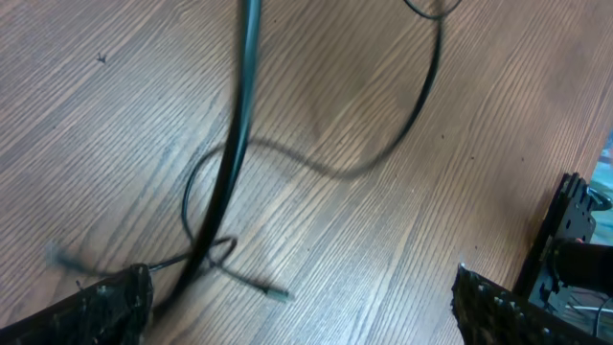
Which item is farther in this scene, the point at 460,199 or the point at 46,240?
the point at 460,199

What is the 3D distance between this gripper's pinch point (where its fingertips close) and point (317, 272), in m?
0.272

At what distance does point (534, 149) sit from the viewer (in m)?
0.501

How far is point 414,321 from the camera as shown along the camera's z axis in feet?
1.291

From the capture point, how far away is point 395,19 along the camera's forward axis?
42.8 cm

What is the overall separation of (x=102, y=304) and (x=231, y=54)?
0.320 metres

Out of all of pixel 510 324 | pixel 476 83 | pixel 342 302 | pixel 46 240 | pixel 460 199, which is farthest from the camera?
pixel 476 83

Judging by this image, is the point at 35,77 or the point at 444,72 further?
the point at 444,72

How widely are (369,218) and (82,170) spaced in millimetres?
307

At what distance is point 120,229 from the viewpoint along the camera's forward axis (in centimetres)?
29.3

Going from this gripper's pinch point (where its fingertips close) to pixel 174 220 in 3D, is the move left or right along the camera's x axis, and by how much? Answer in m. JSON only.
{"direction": "left", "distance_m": 0.131}

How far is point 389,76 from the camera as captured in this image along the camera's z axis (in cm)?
41.5

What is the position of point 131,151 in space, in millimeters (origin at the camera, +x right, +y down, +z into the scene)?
(-171, -21, 302)

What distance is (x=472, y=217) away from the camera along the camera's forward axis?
0.442 m

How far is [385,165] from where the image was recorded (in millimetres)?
400

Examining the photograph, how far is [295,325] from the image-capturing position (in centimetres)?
34.1

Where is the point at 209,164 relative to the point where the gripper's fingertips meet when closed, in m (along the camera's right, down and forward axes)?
(-0.102, -0.043, 0.231)

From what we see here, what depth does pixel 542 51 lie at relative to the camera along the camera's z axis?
530 mm

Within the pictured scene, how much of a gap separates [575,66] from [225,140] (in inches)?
24.96

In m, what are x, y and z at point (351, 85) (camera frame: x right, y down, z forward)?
(0.055, -0.110, 0.393)

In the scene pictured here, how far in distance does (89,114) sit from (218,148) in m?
0.123

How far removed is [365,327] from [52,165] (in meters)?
0.367

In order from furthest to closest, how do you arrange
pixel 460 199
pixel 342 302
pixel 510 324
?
pixel 460 199 → pixel 342 302 → pixel 510 324

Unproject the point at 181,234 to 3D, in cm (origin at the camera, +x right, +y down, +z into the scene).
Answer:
(-12.6, 6.1, 31.0)

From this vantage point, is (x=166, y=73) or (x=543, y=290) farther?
(x=543, y=290)

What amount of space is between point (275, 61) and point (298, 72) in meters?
0.029

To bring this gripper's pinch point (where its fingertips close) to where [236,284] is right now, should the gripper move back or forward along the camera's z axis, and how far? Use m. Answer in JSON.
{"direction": "forward", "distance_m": 0.228}
